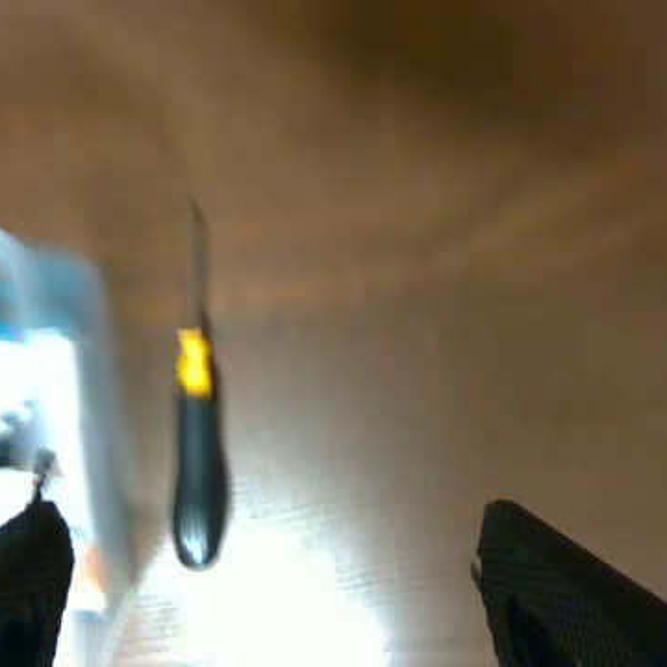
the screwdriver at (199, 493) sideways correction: 0.03m to the left
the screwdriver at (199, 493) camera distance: 0.25m
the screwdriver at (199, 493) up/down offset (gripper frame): 0.10m down
